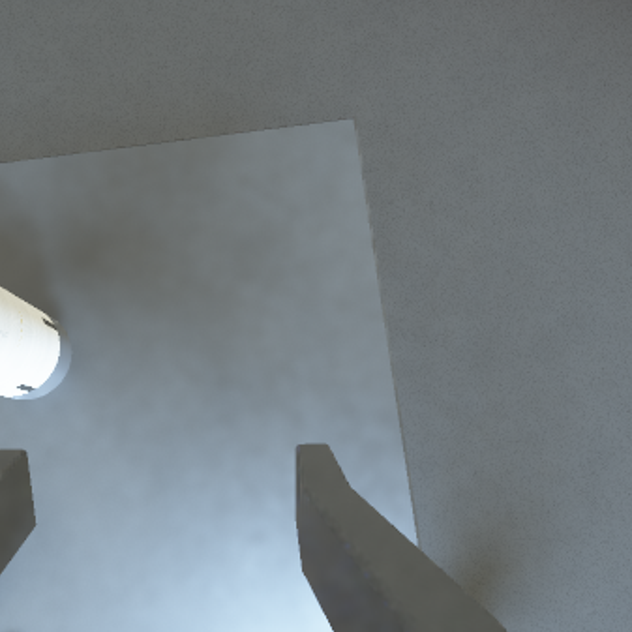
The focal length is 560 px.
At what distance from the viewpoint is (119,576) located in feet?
0.85

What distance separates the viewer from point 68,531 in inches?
10.39

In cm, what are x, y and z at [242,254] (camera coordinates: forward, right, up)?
(30.5, -4.0, 3.2)

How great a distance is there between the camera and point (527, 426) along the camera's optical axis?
1062mm

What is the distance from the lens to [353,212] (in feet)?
1.02

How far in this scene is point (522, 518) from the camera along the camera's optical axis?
101.8 cm

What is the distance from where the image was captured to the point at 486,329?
43.76 inches

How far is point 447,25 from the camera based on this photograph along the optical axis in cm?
129.4

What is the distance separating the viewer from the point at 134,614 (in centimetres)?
25.4

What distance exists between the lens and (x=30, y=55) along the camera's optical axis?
1.26m
